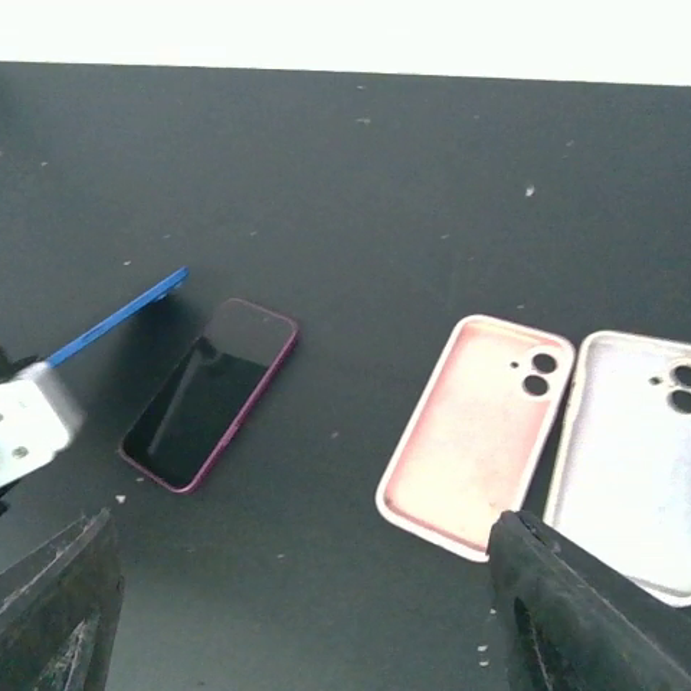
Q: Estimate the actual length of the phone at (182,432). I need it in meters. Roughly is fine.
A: close to 0.15 m
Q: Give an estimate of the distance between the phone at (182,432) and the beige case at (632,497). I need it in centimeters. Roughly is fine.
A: Best guess: 28 cm.
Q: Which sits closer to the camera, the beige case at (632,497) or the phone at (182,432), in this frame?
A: The beige case is in front.
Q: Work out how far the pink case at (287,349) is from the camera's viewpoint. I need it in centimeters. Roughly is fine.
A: It's roughly 41 cm from the lens.
